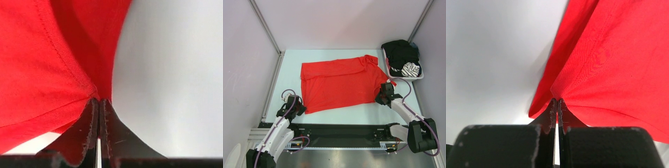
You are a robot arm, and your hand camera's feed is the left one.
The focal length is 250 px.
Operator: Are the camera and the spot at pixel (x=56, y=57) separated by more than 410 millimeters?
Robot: nope
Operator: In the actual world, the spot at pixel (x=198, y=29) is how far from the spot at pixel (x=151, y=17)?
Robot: approximately 31 millimeters
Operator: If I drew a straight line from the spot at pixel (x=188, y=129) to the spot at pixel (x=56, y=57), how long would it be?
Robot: approximately 111 millimeters
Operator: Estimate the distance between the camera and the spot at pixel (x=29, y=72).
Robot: approximately 185 millimeters
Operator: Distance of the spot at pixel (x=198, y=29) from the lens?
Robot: approximately 160 millimeters
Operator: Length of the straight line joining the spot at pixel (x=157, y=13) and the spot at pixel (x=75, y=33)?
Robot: approximately 61 millimeters
